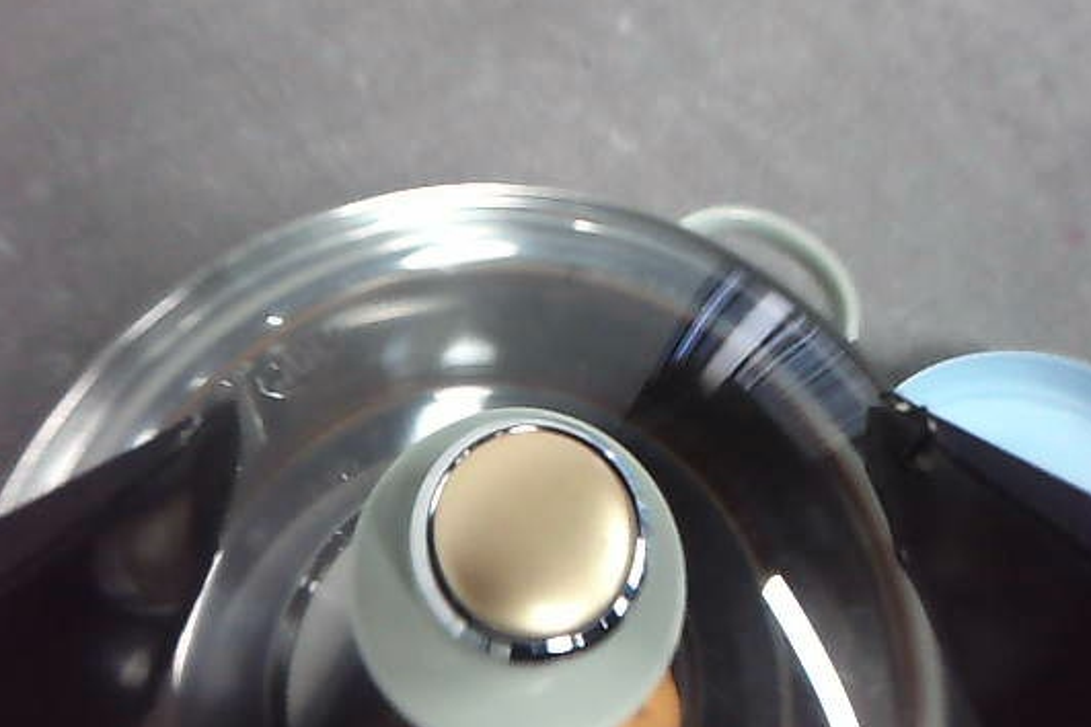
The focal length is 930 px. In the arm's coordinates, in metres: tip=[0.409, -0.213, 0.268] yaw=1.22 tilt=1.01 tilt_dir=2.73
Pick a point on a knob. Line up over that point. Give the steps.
Knob: pixel (527, 534)
Going straight down, the gripper lands at: (532, 558)
Offset right in the picture ≈ -0.002 m
Offset up in the picture ≈ 0.005 m
Picture right, in the arm's axes = (cos(yaw), sin(yaw)) = (cos(1.22), sin(1.22)) = (0.344, 0.939)
Picture up, in the arm's axes = (-sin(yaw), cos(yaw)) = (-0.939, 0.344)
Move = offset right * picture right + offset up * picture up = -0.002 * (0.344, 0.939) + 0.005 * (-0.939, 0.344) = (-0.005, 0.000) m
New position = tip + move = (0.409, -0.213) + (-0.005, 0.000) = (0.404, -0.213) m
Distance to move = sqrt((-0.005)^2 + 0.000^2) = 0.005 m
Lined up to begin with (within 0.02 m)? 0.005 < 0.02, so yes
